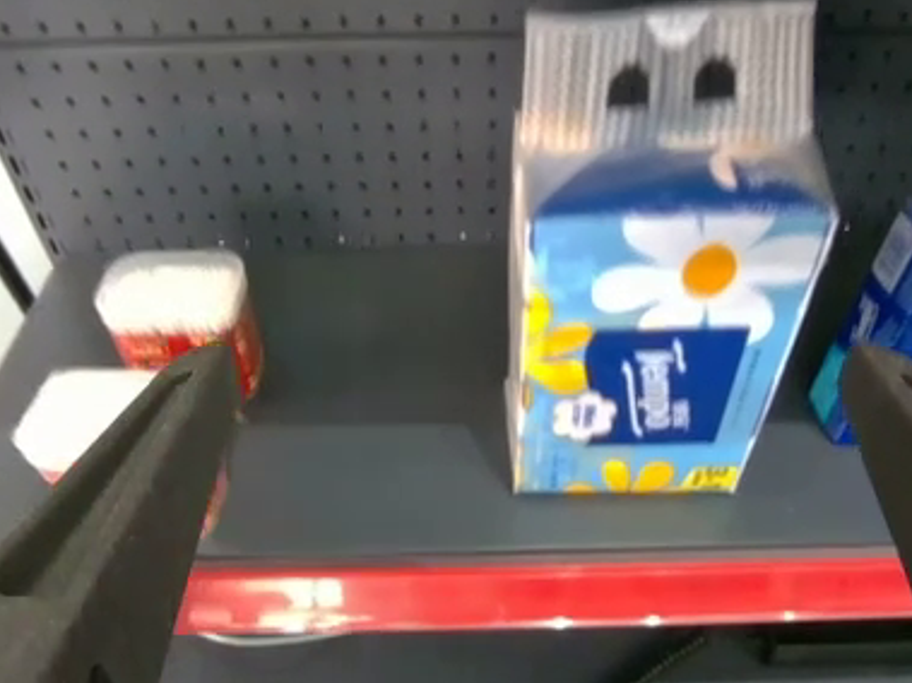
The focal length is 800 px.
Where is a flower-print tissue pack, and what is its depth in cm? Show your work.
Location: (677, 217)
Endpoints: (513, 244), (828, 244)
Span in the image = 828 - 513 = 315 px
Real span ~ 13.8 cm
Depth = focal length * real span / span in the image = 800 * 13.8 / 315 = 35.0 cm
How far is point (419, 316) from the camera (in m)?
0.587
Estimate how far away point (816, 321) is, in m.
0.578
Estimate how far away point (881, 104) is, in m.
0.567
